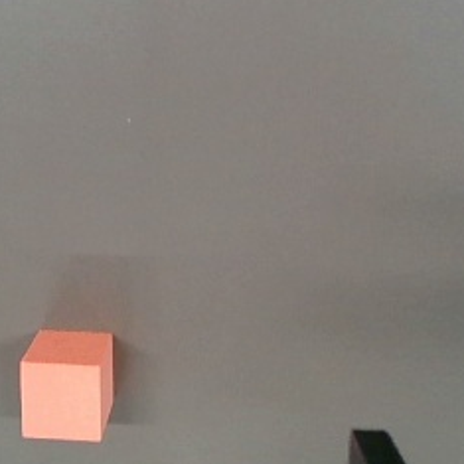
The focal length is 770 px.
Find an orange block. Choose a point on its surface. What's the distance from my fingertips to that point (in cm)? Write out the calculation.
Where the fingertips would meet: pixel (132, 443), depth ≈ 16.4 cm
Orange block: pixel (68, 386), depth ≈ 57.0 cm
Ahead = object depth - fingertip depth = 57.0 - 16.4 = 40.6 cm
Right of the fingertips ≈ -7.5 cm
Down from the fingertips ≈ 10.5 cm
Total distance = sqrt(ahead^2 + right^2 + down^2) = sqrt(40.6^2 + (-7.5)^2 + 10.5^2) = 42.6 cm
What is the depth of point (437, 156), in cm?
57.6
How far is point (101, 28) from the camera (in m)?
0.568
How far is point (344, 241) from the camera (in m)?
0.595
